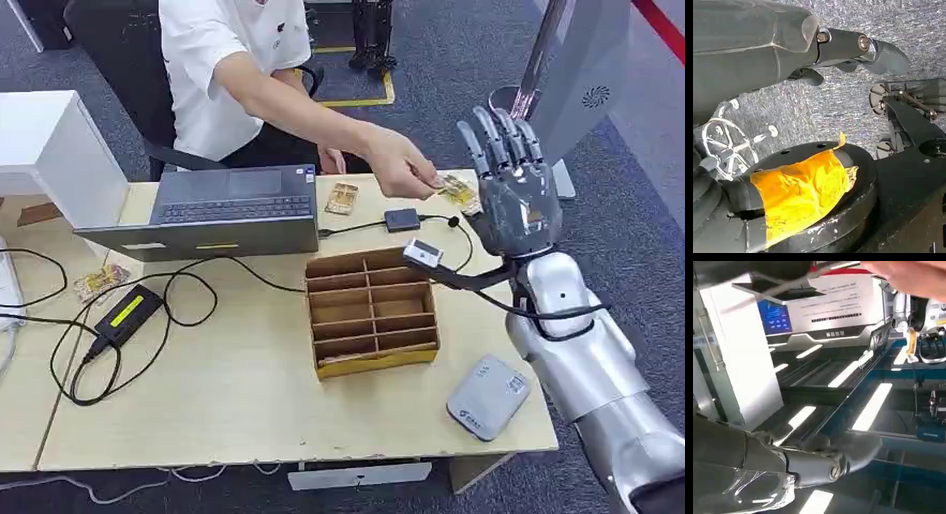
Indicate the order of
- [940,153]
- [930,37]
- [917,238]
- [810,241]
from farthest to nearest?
[930,37]
[940,153]
[917,238]
[810,241]

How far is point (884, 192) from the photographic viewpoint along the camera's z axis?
18.1cm

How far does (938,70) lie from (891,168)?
1.367ft

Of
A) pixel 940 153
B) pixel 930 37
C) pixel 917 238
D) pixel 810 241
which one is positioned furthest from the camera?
pixel 930 37

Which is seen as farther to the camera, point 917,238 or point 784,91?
point 784,91

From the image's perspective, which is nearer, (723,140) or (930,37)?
(930,37)

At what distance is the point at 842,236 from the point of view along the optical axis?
12.8 centimetres

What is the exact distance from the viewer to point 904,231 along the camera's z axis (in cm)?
15.2

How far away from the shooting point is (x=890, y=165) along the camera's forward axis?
21.9cm

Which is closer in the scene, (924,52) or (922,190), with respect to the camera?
(922,190)

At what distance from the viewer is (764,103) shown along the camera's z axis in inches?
32.24

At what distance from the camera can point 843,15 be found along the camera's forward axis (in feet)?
1.936

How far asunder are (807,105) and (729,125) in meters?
0.309

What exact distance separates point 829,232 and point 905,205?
71 millimetres

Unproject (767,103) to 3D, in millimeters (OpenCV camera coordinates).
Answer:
(-177, -81, 813)

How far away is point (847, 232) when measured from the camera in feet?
0.422

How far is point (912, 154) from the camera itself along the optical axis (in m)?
0.234

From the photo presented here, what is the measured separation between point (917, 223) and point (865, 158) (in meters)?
0.063

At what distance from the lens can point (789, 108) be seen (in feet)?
2.555

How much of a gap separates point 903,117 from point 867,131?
0.312 meters

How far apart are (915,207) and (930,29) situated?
0.479 m

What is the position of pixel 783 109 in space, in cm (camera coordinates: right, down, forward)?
(-11.9, -5.6, 79.4)

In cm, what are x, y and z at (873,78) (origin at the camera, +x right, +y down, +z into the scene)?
(15.0, -13.1, 60.7)
